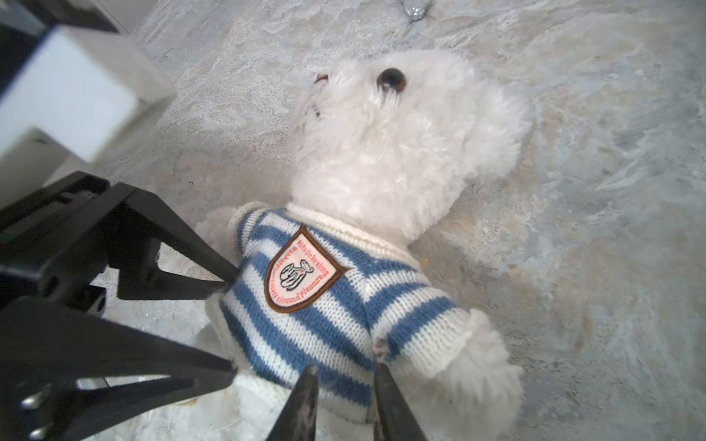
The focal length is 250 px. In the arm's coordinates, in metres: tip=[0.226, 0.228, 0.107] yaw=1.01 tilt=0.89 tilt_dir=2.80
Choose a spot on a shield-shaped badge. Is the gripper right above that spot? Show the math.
Shield-shaped badge: at (302, 272)
Going straight down, the gripper lands at: (344, 376)
Gap right in the picture ≈ -0.017 m
Gap up in the picture ≈ 0.041 m
Picture right, in the arm's axes = (cos(yaw), sin(yaw)) = (cos(1.01), sin(1.01)) = (0.532, 0.847)
Picture up, in the arm's axes = (-sin(yaw), cos(yaw)) = (-0.847, 0.532)
Move = gap right × picture right + gap up × picture up = -0.017 × (0.532, 0.847) + 0.041 × (-0.847, 0.532) = (-0.044, 0.007) m
Goal = tip + move = (0.226, 0.228) + (-0.044, 0.007) = (0.182, 0.235) m
Distance to move = √((-0.044)² + 0.007²) = 0.045 m
Lined up (within 0.02 m)? 0.045 ≥ 0.02, so no
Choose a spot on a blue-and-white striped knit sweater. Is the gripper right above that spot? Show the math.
Blue-and-white striped knit sweater: at (324, 316)
Going straight down, the gripper lands at: (344, 376)
Gap right in the picture ≈ -0.007 m
Gap up in the picture ≈ 0.022 m
Picture right, in the arm's axes = (cos(yaw), sin(yaw)) = (cos(1.01), sin(1.01)) = (0.532, 0.847)
Picture up, in the arm's axes = (-sin(yaw), cos(yaw)) = (-0.847, 0.532)
Move = gap right × picture right + gap up × picture up = -0.007 × (0.532, 0.847) + 0.022 × (-0.847, 0.532) = (-0.022, 0.006) m
Goal = tip + move = (0.226, 0.228) + (-0.022, 0.006) = (0.204, 0.234) m
Distance to move = √((-0.022)² + 0.006²) = 0.023 m
Lined up (within 0.02 m)? 0.023 ≥ 0.02, so no
